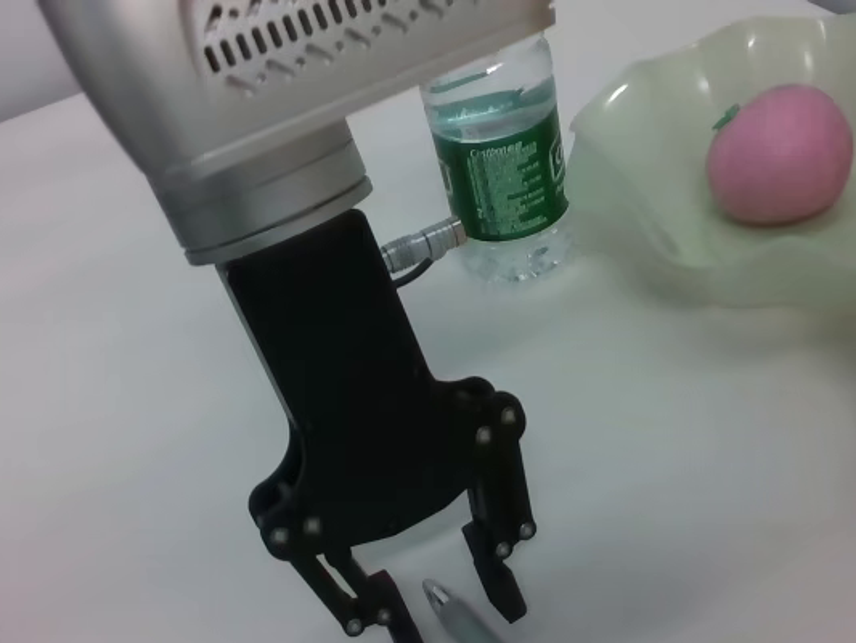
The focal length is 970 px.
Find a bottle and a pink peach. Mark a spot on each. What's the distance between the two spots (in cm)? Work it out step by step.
Bottle: pixel (497, 161), depth ≈ 43.4 cm
Pink peach: pixel (781, 153), depth ≈ 43.8 cm
Gap in the image plane ≈ 12.7 cm
Depth gap = 43.8 - 43.4 = 0.4 cm
Straight-line distance = √(gap in the image plane² + depth gap²) = √(12.7² + 0.4²) = 12.7 cm
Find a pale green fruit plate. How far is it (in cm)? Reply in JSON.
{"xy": [657, 241], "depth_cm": 41.7}
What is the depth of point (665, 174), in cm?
50.4
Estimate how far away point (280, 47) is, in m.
0.195
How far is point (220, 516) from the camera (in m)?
0.407
